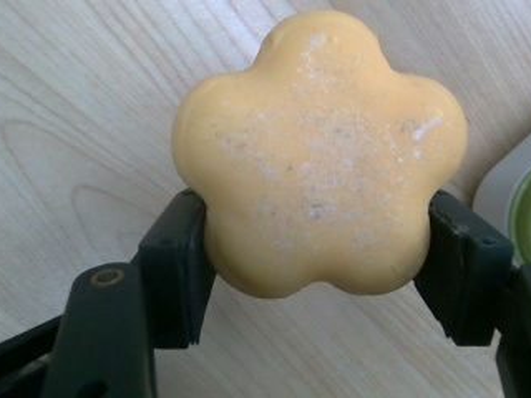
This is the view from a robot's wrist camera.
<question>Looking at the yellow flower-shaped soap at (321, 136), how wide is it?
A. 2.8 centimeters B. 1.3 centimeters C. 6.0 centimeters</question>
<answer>C</answer>
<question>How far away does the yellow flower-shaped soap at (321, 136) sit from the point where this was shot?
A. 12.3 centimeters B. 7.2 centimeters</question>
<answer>B</answer>
